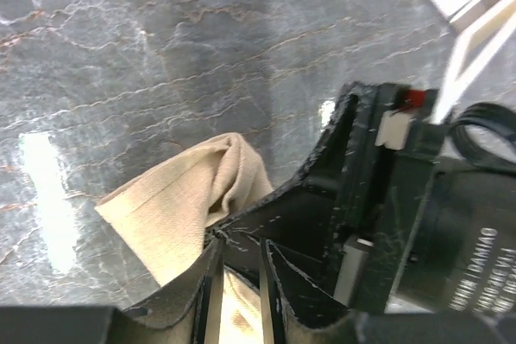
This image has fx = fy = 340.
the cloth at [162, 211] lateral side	Left.
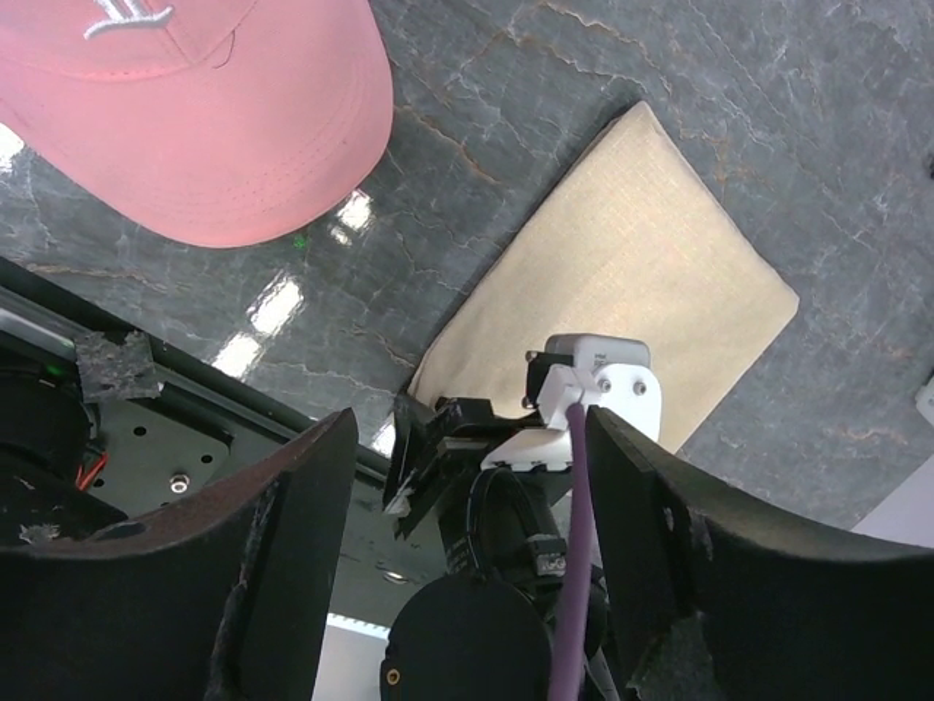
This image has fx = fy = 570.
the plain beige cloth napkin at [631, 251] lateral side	Right.
